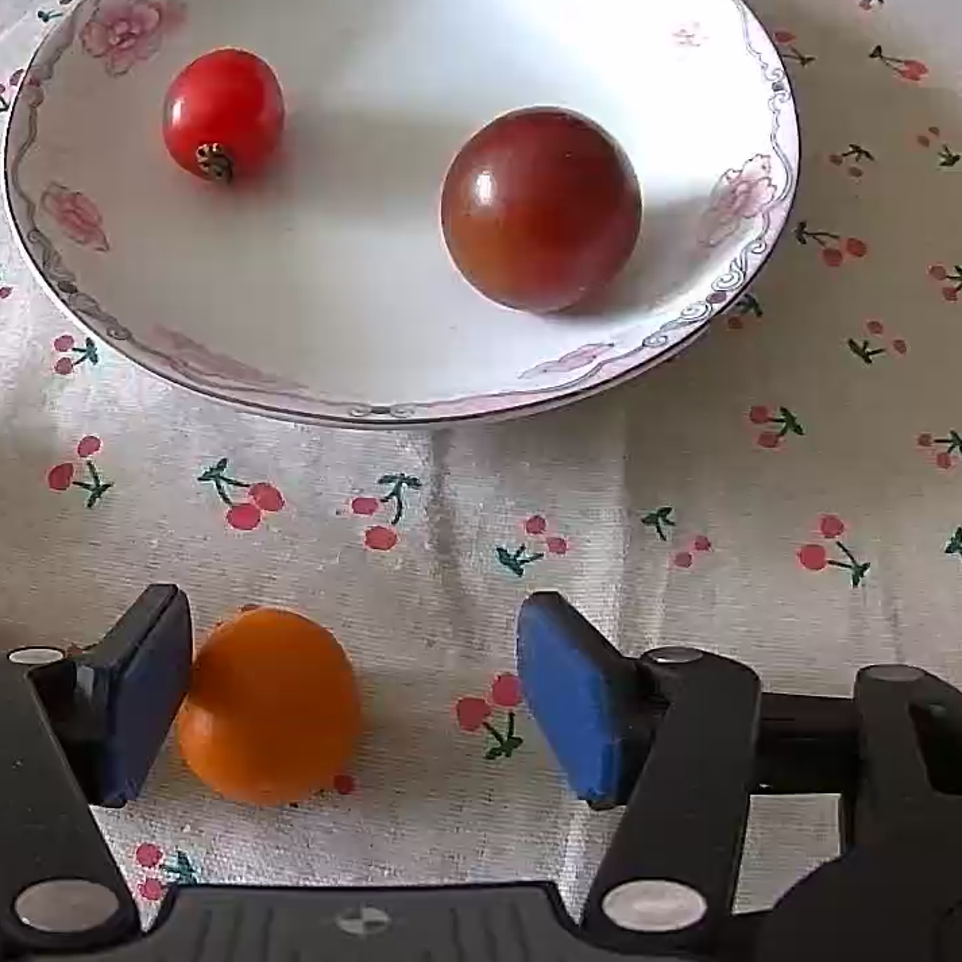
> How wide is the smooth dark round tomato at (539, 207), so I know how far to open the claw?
About 1.6 inches
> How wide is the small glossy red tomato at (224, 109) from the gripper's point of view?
About 1.1 inches
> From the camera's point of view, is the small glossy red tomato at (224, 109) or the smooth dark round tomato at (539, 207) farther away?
The small glossy red tomato
